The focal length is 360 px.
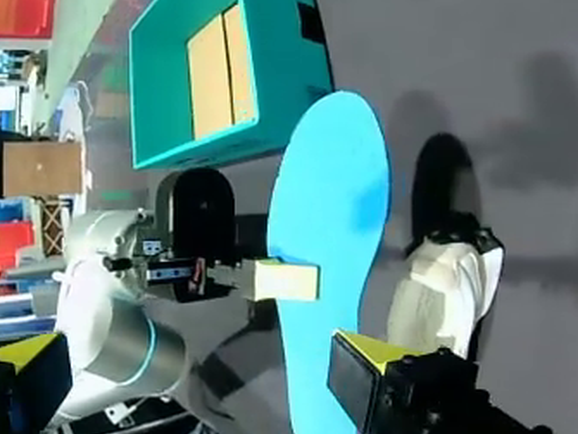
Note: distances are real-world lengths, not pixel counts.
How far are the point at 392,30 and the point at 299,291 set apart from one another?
1.104ft

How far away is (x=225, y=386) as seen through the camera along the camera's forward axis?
0.714 meters

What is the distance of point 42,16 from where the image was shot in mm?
5115

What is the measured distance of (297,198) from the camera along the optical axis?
0.820 feet

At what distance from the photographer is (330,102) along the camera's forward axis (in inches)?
9.73

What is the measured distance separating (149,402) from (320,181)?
220.3 cm

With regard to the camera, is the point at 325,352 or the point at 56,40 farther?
the point at 56,40

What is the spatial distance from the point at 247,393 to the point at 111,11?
4.060m

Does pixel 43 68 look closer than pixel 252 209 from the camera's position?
No

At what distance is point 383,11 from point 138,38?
499mm

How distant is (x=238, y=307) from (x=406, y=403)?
0.616 meters

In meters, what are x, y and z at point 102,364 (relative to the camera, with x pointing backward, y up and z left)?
(-0.357, -0.174, 0.205)

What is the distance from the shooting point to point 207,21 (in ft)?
2.094

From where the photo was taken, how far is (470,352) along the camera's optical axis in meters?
0.358

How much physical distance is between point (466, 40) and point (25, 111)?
24.503ft

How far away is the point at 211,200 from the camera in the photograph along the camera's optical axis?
0.992 feet

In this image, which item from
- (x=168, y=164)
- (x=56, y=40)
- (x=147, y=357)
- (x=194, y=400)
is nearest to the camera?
(x=147, y=357)

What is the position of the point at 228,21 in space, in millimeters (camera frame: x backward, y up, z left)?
(-605, 363, 96)

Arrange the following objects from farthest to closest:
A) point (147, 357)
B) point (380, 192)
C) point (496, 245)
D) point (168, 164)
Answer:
point (168, 164)
point (147, 357)
point (496, 245)
point (380, 192)

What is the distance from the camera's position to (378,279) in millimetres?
448

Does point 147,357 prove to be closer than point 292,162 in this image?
No

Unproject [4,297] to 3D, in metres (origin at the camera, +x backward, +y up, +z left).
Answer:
(-5.296, -1.627, 5.292)

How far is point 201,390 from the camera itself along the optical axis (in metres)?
0.793
